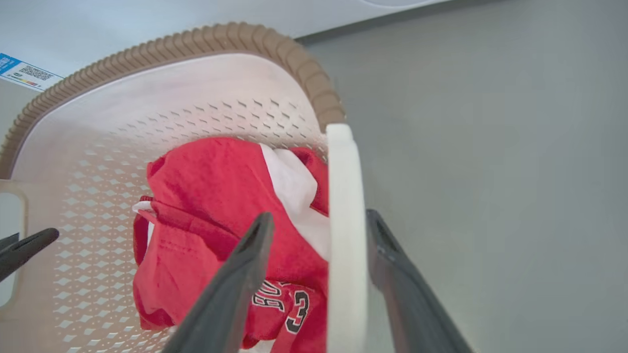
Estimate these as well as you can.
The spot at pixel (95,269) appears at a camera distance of 243 millimetres.
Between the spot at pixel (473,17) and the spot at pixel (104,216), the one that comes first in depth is the spot at pixel (473,17).
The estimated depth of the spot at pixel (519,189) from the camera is 176 millimetres.
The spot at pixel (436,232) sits 193 millimetres from the camera.
